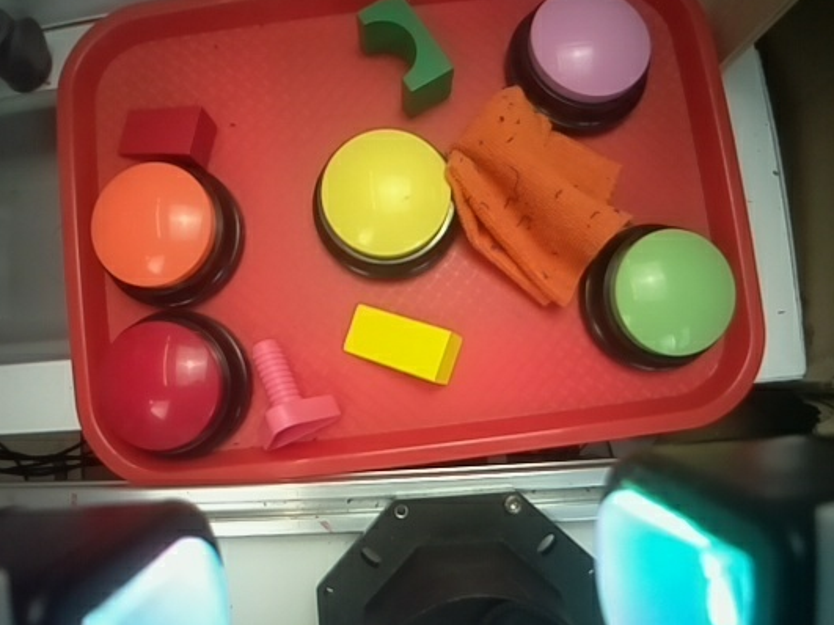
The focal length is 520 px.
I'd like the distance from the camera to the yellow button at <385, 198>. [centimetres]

Approximately 27.3 centimetres.

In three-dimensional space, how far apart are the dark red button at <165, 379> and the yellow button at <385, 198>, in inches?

Around 6.0 inches, point to point.

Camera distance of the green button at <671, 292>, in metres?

The depth is 0.279 metres.

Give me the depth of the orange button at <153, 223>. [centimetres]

It's 27.3 centimetres away.

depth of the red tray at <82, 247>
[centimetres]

29.5 centimetres or so.

